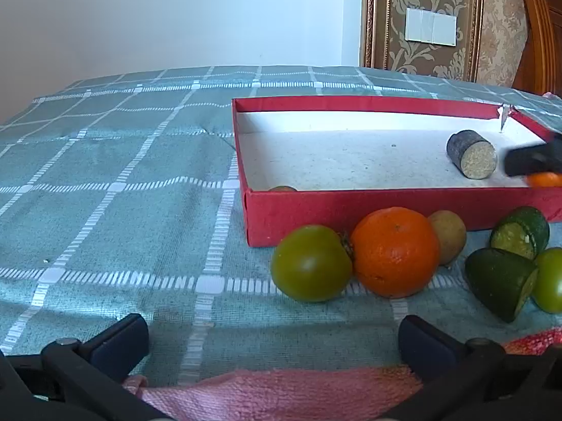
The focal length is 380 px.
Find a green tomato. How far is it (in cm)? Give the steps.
Pixel: (311, 270)
Endpoints: (274, 284), (345, 248)
Size in pixels = √((345 - 274)² + (284 - 248)²) = 80 px
True size ≈ 3.4 cm
Distance = focal length × true size / size in pixels = 380 × 3.4 / 80 = 16.1 cm
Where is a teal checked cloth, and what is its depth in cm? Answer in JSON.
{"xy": [55, 210], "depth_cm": 23.9}
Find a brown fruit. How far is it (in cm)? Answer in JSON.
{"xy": [449, 236], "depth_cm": 18.2}
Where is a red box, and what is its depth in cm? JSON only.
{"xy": [369, 202], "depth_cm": 19.1}
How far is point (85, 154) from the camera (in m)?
0.32
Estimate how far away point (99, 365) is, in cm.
10.0
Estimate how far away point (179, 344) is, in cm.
14.8
